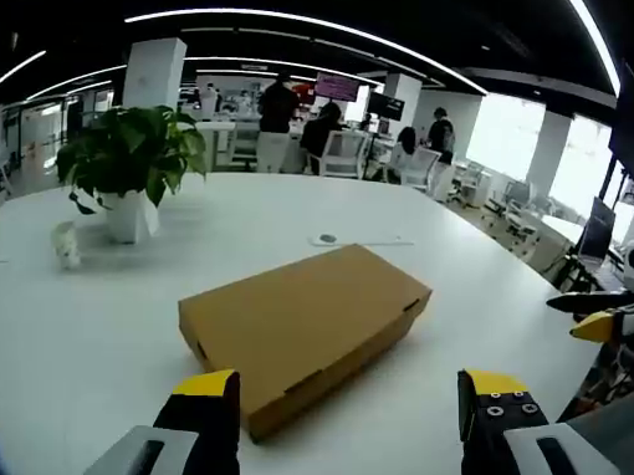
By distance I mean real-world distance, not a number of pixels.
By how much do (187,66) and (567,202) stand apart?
8.748m

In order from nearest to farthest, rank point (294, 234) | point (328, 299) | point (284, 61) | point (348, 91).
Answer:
point (328, 299)
point (294, 234)
point (348, 91)
point (284, 61)

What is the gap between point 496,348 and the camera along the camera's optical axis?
35.9cm

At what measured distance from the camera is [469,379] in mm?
85

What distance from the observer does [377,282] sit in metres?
0.345

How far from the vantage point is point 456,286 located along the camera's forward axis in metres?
0.529

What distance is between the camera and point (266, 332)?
24.3 centimetres

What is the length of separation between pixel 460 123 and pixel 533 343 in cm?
624.8

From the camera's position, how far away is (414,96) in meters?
5.600

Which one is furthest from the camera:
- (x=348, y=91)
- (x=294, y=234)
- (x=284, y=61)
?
(x=284, y=61)

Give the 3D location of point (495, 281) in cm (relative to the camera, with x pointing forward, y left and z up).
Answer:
(57.6, -47.1, -11.1)

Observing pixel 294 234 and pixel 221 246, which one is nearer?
pixel 221 246

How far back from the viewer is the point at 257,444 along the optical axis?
0.680ft

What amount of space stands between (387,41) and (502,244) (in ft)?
12.838

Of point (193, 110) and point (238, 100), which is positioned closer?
point (193, 110)

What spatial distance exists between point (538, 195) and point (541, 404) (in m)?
4.362

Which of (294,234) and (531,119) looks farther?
(531,119)

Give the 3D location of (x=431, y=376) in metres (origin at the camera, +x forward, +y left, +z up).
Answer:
(0.310, -0.160, -0.197)

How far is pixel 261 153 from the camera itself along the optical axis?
291.5cm

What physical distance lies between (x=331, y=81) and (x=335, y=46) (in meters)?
2.709

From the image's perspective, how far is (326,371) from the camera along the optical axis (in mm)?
220

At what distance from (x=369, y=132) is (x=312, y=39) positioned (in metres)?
2.813

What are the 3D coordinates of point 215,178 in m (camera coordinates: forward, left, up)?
(0.969, 0.403, 0.235)
